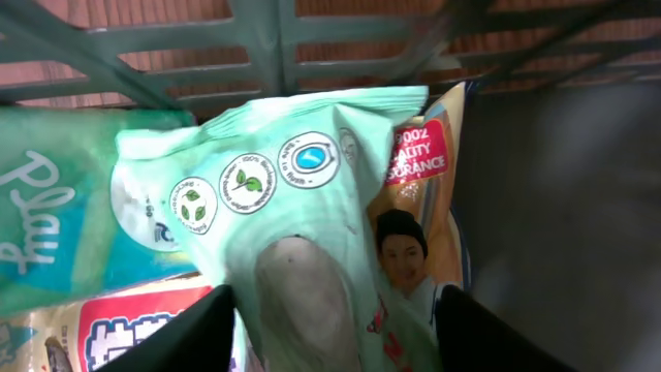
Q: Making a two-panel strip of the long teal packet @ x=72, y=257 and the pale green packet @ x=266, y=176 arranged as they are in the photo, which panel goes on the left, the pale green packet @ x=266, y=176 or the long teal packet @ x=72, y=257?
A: the long teal packet
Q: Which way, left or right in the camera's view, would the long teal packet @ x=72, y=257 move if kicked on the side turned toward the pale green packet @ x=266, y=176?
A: left
